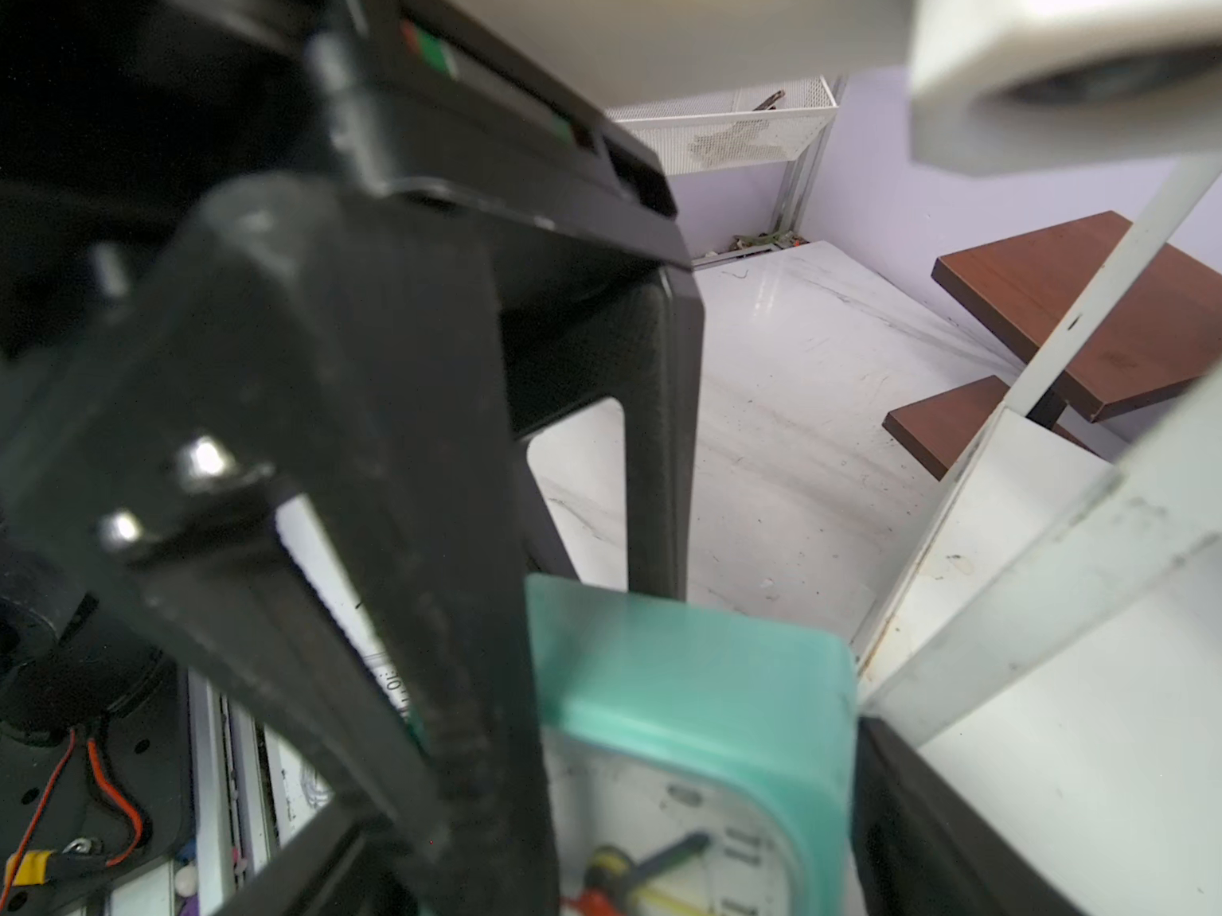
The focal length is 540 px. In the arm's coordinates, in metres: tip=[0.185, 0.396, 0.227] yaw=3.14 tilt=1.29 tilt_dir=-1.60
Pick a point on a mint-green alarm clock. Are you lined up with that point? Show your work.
Mint-green alarm clock: pixel (696, 706)
Going straight down, the gripper lands at: (618, 829)
Offset right in the picture ≈ 0.003 m
Offset up in the picture ≈ -0.007 m (measured in the arm's xy plane; from this camera angle, the point appears above the landing spot)
Picture right, in the arm's axes = (cos(yaw), sin(yaw)) = (cos(3.14), sin(3.14)) = (-1.000, 0.002)
Picture up, in the arm's axes = (-sin(yaw), cos(yaw)) = (-0.002, -1.000)
Move = offset right × picture right + offset up × picture up = 0.003 × (-1.000, 0.002) + (-0.007) × (-0.002, -1.000) = (-0.003, 0.007) m
Target = tip + move = (0.185, 0.396) + (-0.003, 0.007) = (0.182, 0.403) m
Length of the move = √((-0.003)² + 0.007²) = 0.008 m
Lined up (within 0.02 m)? 0.008 < 0.02, so yes
